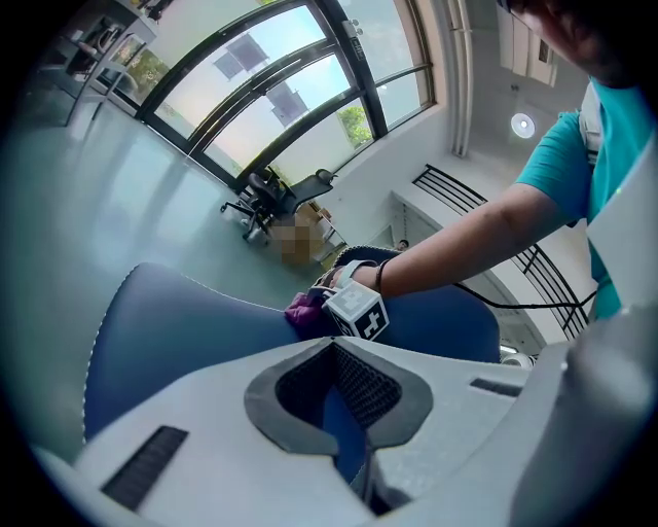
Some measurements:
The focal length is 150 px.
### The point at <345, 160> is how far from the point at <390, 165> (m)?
0.96

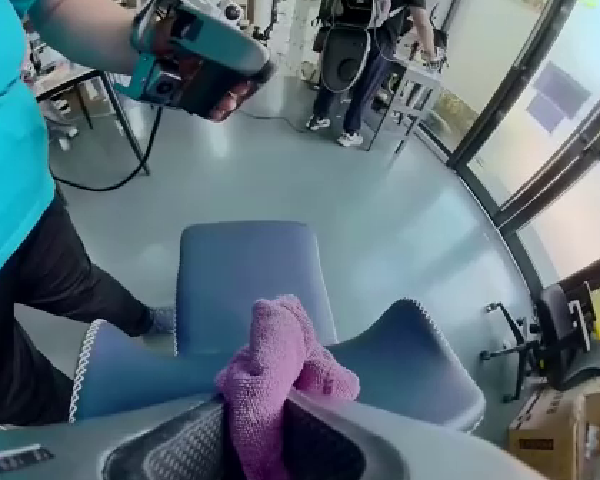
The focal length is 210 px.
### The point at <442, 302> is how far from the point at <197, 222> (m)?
1.56

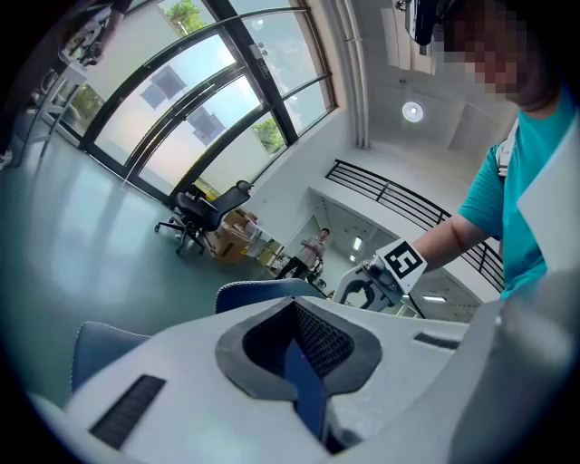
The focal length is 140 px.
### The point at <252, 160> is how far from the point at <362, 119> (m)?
3.41

